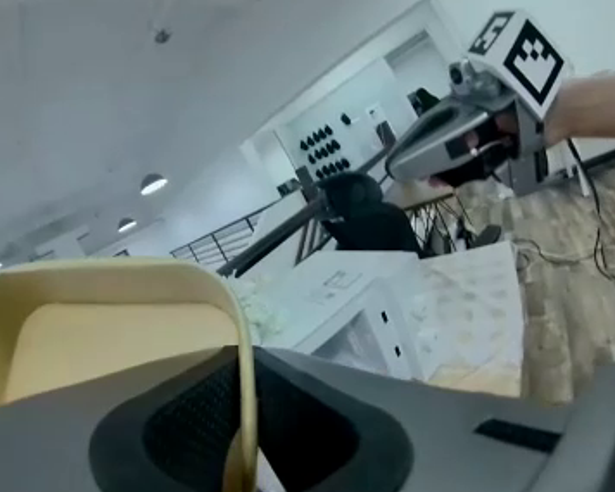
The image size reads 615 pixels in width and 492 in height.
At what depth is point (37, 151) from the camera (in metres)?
2.584

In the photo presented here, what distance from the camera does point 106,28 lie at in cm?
170.4

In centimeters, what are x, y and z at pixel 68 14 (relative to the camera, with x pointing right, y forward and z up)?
(-214.7, 123.0, 222.9)

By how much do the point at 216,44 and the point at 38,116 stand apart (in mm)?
2891

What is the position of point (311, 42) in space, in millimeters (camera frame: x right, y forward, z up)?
(176, 2709, 2477)

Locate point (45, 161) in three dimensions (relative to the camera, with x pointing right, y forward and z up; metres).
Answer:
(-4.432, 2.917, 1.402)

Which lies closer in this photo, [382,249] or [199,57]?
[382,249]

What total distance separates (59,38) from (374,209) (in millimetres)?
3362

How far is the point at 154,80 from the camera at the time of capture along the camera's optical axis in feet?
10.197

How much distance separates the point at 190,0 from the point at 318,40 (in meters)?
1.620

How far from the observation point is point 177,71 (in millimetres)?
3245

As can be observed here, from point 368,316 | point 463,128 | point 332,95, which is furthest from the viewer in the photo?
point 332,95

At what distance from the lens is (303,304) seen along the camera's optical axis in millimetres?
488

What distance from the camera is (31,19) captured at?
3.212 feet

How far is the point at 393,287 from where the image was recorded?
440mm

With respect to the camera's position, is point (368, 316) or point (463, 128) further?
point (368, 316)

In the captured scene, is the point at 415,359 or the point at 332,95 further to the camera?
the point at 332,95

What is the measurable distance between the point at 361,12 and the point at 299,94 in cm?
129.7

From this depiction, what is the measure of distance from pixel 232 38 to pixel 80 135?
9.948 ft

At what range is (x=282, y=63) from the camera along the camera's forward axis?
2.984 meters

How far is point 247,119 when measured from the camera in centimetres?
370.3

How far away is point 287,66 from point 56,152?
4.130 meters

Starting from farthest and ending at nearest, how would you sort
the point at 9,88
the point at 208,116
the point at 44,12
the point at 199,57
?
1. the point at 208,116
2. the point at 199,57
3. the point at 9,88
4. the point at 44,12
